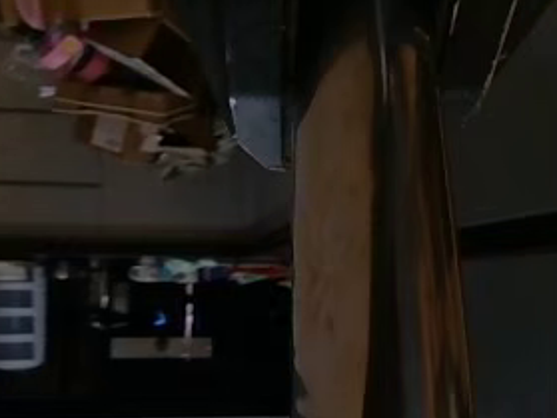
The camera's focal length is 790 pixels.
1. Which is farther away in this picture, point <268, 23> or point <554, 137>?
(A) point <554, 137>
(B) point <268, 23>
A
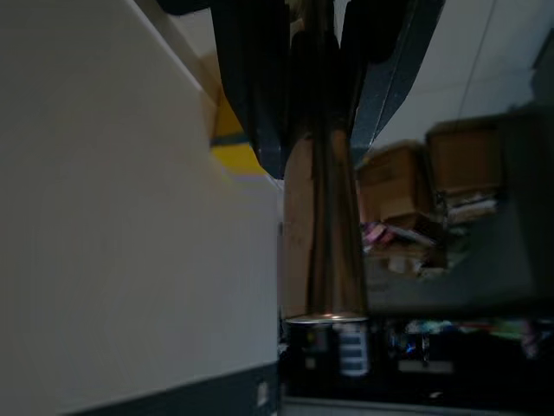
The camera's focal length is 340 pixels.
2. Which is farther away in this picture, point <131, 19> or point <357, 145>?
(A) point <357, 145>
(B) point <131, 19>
B
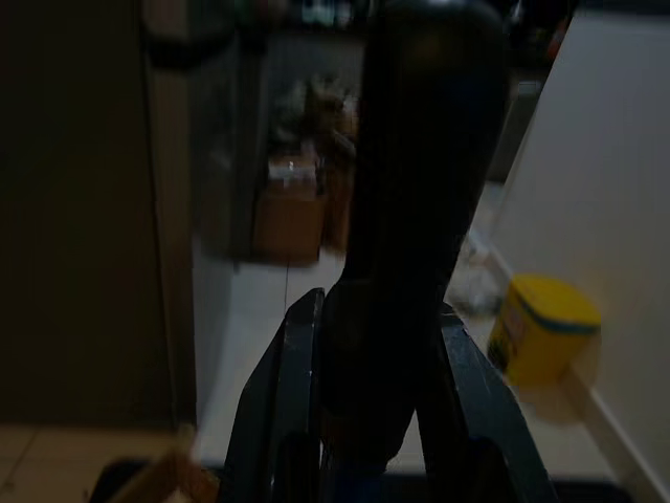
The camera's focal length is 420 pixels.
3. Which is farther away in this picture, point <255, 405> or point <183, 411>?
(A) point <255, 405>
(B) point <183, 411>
B
